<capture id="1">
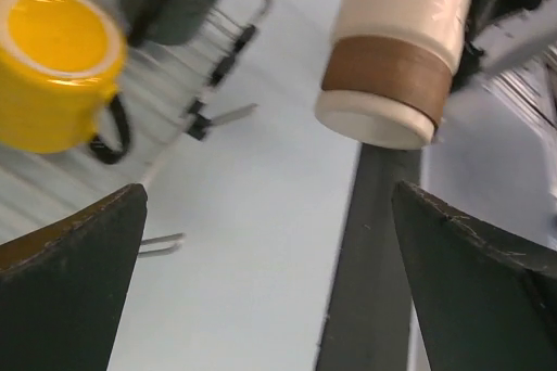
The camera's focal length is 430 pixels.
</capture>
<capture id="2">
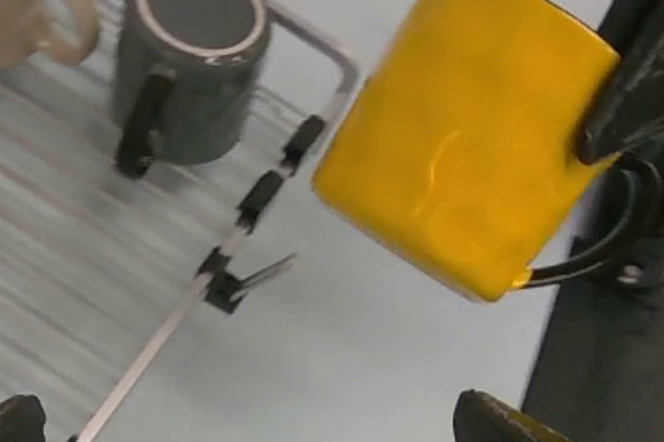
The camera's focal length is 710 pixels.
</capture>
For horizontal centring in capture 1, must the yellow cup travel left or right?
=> right
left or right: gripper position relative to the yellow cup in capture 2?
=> left
